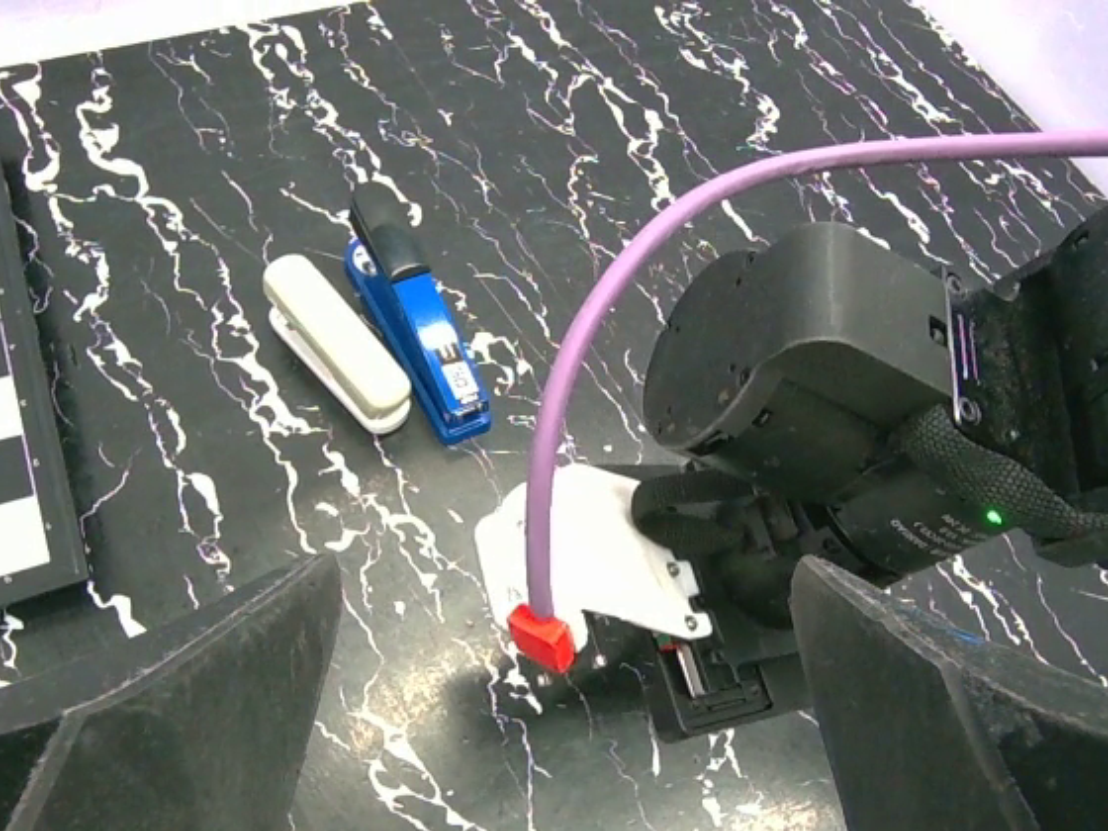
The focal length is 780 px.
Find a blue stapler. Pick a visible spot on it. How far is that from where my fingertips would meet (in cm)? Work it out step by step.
Where the fingertips would meet: at (565, 576), depth ≈ 14.9 cm
Blue stapler: at (416, 317), depth ≈ 43.2 cm
Forward = object depth − fingertip depth = 43.2 − 14.9 = 28.3 cm
Right of the fingertips ≈ -8.6 cm
Down from the fingertips ≈ -10.9 cm
Distance = √(forward² + right² + down²) = √(28.3² + (-8.6)² + (-10.9)²) = 31.5 cm
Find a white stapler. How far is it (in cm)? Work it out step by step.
Location: (337, 347)
Edge pixels: (267, 268), (404, 422)
Apparent size = √((404 − 267)² + (422 − 268)²) = 206 px
True size ≈ 11.0 cm
Distance = focal length × true size ÷ apparent size = 780 × 11.0 ÷ 206 = 41.7 cm
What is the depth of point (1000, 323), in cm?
20.6
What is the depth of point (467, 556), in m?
0.427
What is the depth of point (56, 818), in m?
0.068
